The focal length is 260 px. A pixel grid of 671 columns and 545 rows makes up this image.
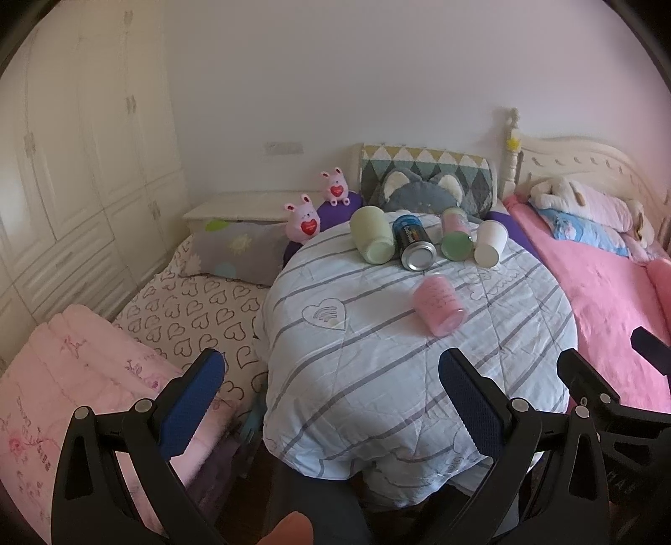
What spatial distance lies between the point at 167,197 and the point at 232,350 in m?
1.50

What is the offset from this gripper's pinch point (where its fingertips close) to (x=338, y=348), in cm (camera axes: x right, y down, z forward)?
(1.1, 5.7, 19.1)

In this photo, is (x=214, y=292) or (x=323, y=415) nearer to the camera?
(x=323, y=415)

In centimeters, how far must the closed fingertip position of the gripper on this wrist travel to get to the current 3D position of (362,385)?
17.7

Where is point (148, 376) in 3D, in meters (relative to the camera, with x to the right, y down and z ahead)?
(-0.498, 0.275, 0.541)

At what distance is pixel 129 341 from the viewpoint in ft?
2.10

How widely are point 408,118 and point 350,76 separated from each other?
0.39 meters

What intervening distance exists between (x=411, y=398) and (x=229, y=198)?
1.74 meters

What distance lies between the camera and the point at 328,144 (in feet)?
4.46

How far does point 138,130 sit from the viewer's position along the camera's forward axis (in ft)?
4.00

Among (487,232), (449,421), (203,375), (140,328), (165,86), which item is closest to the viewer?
(203,375)

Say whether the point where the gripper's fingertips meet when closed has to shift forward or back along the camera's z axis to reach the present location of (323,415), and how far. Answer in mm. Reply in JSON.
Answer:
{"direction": "forward", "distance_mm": 150}

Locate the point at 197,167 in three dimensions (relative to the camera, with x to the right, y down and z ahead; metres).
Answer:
(-1.037, -0.850, 1.707)

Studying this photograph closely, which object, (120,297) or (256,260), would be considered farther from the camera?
(120,297)

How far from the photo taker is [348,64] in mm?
1040

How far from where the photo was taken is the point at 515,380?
0.795 feet

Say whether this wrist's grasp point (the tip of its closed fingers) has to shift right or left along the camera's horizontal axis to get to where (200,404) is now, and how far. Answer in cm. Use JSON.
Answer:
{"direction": "left", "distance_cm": 5.0}

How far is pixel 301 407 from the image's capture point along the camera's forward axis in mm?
299

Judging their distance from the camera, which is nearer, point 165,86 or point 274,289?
point 274,289

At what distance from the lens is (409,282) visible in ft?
1.38

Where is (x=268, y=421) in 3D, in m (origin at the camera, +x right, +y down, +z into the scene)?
(-0.095, 0.224, 0.347)

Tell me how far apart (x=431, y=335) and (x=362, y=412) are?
0.466ft

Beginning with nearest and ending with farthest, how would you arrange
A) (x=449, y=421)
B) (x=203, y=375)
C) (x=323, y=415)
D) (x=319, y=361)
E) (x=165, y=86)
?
(x=203, y=375) < (x=449, y=421) < (x=323, y=415) < (x=319, y=361) < (x=165, y=86)

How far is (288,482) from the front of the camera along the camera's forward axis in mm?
311

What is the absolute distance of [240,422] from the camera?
651 mm

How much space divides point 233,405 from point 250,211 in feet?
3.54

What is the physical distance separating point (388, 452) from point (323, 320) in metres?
0.20
